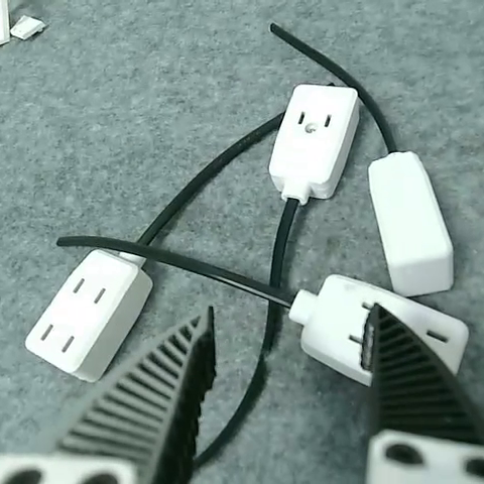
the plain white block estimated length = 0.054 metres
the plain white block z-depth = 0.157 metres
